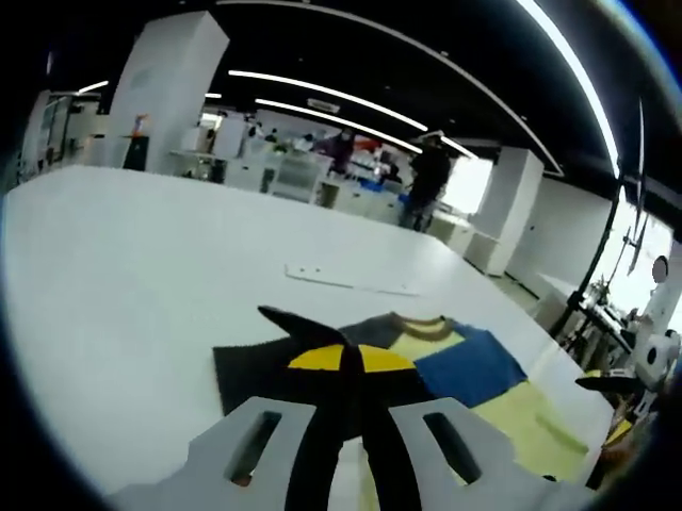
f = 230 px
Question: Which is nearest the camera out of the spot at (195,234) and the spot at (470,397)?
Answer: The spot at (470,397).

Question: Of the spot at (305,231) and the spot at (275,243), is the latter farther from the camera?
Answer: No.

Question: Where along the depth axis is the spot at (289,193), counting from the camera?
Answer: 2132 mm.

Question: whether the spot at (220,136) is farther from the viewer than the spot at (536,163)
Answer: No.

Question: Please compute the straight-line distance between the spot at (470,397) and the spot at (536,163).
Answer: 5030 mm.

